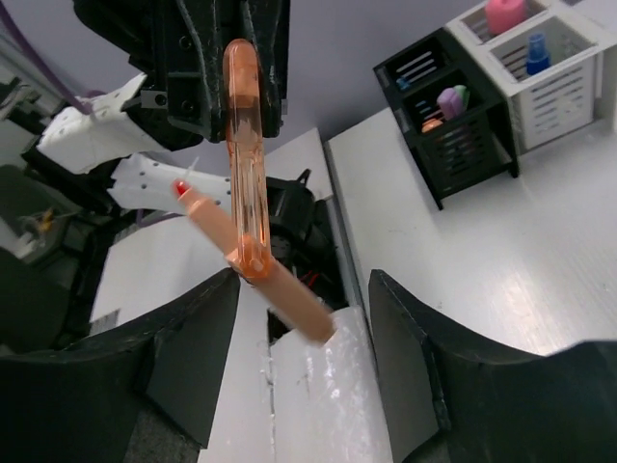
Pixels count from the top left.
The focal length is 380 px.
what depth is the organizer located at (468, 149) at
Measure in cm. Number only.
44.9
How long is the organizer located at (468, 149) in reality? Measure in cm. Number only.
20.9
